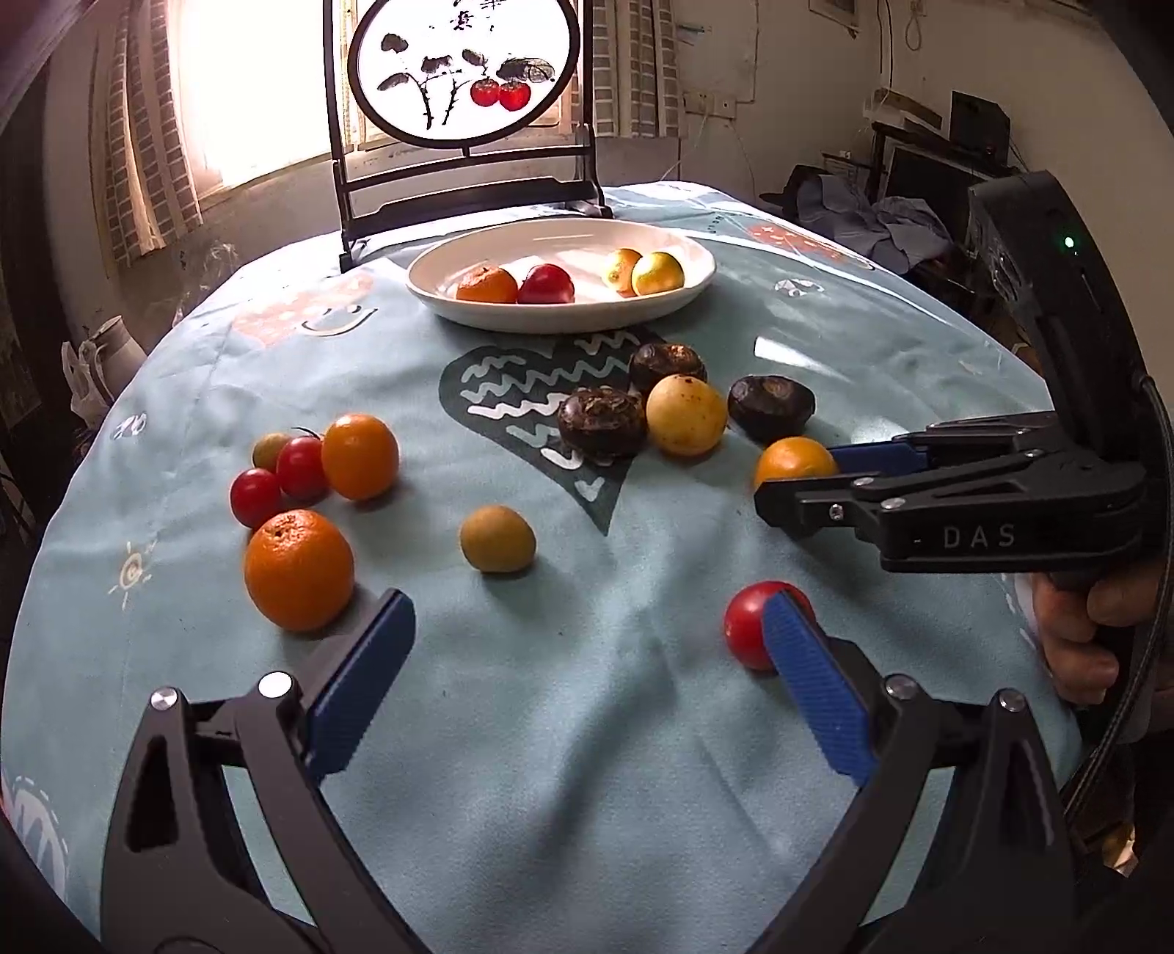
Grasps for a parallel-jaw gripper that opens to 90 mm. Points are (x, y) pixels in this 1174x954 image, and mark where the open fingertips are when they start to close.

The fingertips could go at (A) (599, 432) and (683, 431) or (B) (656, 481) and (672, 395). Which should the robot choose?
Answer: B

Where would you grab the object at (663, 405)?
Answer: [[547, 431], [732, 430]]

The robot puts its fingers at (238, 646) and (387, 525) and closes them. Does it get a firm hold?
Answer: Yes

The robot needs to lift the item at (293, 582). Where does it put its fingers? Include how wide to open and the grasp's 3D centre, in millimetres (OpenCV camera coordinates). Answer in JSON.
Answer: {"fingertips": [[252, 638], [371, 534]], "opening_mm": 67, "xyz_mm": [-107, 47, 147]}

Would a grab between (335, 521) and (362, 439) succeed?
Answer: Yes

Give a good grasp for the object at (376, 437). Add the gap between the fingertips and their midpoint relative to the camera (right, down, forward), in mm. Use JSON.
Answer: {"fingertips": [[313, 500], [422, 449]], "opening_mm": 59, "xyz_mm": [-103, 4, 194]}

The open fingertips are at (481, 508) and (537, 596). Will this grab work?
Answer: Yes

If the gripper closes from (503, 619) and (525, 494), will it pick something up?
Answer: Yes

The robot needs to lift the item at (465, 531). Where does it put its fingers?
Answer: [[409, 567], [594, 534]]

